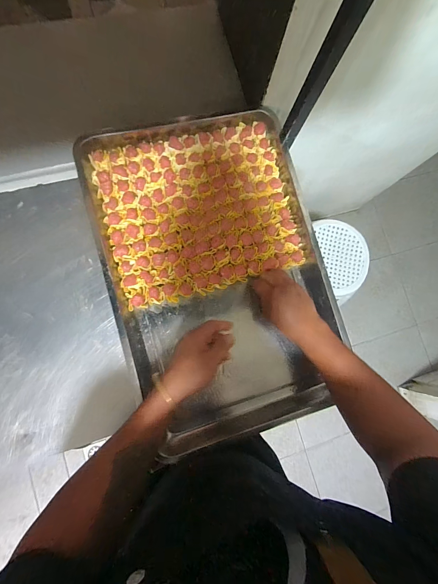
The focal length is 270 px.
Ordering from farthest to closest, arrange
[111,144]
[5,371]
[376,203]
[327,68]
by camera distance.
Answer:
[376,203]
[111,144]
[5,371]
[327,68]

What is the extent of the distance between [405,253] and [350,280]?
2.366 ft

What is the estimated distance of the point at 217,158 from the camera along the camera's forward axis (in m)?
0.539

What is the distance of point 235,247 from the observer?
0.524 metres

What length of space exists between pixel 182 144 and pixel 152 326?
352 mm

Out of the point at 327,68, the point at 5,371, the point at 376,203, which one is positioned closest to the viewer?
the point at 327,68

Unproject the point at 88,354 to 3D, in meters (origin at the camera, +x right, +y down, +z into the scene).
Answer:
(-0.234, 0.113, 0.495)

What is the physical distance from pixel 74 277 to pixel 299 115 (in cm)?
49.6

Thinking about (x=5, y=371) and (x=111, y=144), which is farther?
(x=111, y=144)

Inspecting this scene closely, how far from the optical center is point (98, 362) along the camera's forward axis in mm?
496

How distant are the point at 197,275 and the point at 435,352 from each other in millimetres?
1462

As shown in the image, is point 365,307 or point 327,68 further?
point 365,307

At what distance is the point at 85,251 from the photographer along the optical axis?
51.9cm

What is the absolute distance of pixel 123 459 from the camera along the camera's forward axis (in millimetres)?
346

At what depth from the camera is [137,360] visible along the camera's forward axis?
46.8 cm

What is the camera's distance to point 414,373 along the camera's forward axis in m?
1.390

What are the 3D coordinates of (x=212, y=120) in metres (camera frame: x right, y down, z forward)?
(-0.013, -0.337, 0.551)

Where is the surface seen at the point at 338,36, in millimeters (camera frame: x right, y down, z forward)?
(159, -339, 369)

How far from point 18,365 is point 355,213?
58.40 inches

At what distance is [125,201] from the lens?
51.0 centimetres

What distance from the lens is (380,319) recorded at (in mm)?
1371

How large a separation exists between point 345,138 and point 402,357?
3.800 ft
